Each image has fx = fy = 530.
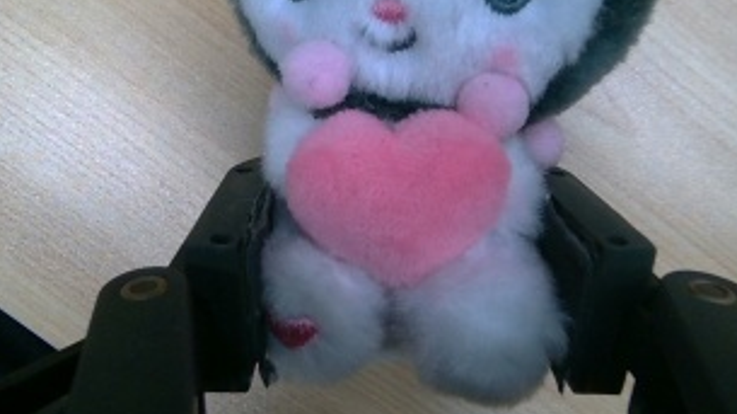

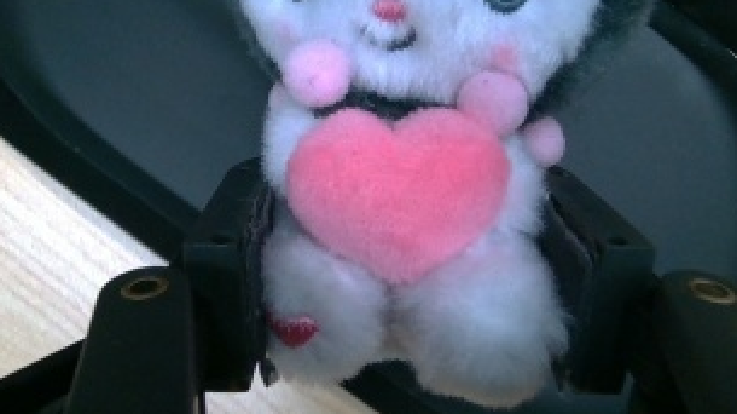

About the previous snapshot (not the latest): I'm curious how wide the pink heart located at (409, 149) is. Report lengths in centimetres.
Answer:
2.7
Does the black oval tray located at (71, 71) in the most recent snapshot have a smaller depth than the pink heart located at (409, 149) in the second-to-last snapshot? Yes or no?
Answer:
no
